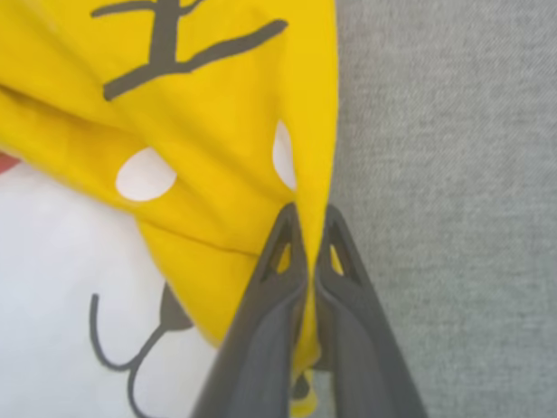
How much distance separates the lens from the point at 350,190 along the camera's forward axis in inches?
5.45

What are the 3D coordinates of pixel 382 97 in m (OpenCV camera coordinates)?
(0.034, -0.036, 0.139)

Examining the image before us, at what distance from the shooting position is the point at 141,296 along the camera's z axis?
0.13 meters

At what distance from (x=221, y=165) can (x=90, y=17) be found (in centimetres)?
5.8

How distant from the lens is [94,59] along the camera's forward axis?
11.9 cm

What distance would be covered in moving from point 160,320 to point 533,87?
0.13 metres

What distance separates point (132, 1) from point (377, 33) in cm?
7.7

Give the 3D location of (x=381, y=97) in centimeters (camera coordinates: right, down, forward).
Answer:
(3.3, -3.6, 13.9)

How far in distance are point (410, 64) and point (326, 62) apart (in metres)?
0.04

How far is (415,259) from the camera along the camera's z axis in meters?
0.13

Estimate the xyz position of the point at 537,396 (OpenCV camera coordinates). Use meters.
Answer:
(0.074, 0.053, 0.127)

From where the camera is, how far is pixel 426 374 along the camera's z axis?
0.13 metres

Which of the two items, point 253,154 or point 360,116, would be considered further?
point 360,116

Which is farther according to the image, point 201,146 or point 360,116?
point 360,116

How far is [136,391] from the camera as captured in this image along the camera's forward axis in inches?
4.86

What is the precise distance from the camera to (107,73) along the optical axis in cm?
11.8

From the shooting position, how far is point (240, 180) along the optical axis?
114 mm

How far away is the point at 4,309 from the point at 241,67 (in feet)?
0.32

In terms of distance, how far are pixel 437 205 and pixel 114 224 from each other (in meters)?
0.10

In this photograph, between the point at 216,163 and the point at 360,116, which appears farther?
the point at 360,116

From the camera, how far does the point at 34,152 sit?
5.06 inches
